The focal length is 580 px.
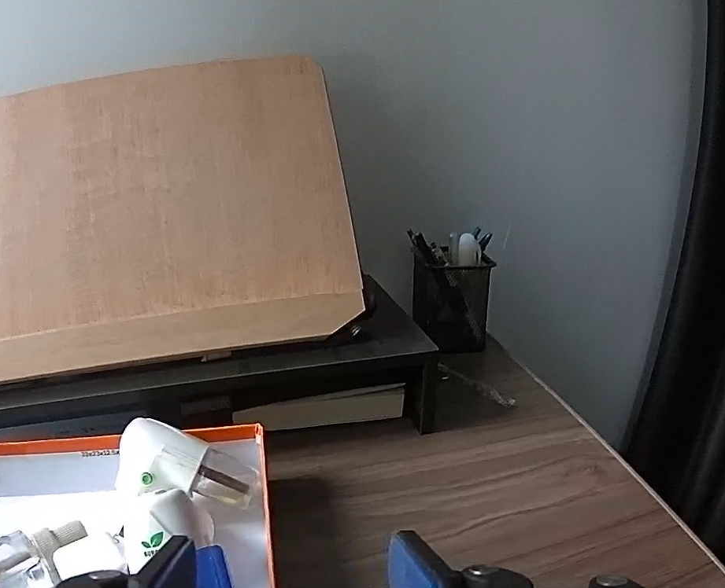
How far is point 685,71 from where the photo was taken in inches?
27.17

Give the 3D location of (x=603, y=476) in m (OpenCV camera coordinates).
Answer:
(0.194, 0.135, 0.419)

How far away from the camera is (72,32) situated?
491 mm

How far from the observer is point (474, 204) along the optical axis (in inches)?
26.33

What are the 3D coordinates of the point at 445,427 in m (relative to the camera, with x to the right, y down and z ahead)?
(0.071, 0.111, 0.486)

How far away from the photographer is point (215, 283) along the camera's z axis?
0.46 metres

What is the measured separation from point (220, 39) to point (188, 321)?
29.9 cm

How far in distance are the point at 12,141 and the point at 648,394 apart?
0.86 m

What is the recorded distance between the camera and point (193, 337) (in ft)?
1.40

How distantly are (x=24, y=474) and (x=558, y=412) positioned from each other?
1.497ft

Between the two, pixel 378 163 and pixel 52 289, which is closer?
pixel 52 289

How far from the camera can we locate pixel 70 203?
17.59 inches

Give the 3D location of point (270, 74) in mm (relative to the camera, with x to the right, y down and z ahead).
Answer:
(-79, -208, 517)

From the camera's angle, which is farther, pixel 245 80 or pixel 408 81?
pixel 408 81

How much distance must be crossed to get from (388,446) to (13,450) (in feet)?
0.96

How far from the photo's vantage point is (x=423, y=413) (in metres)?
0.47

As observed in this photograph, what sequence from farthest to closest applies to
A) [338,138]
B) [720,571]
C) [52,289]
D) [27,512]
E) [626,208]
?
1. [626,208]
2. [338,138]
3. [52,289]
4. [27,512]
5. [720,571]

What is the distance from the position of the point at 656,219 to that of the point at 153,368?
2.235 ft

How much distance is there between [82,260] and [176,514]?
0.24 m

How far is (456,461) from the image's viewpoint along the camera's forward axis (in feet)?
1.45

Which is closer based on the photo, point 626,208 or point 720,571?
point 720,571

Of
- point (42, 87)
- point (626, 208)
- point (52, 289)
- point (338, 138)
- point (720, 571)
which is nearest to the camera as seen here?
point (720, 571)

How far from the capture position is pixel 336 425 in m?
0.49
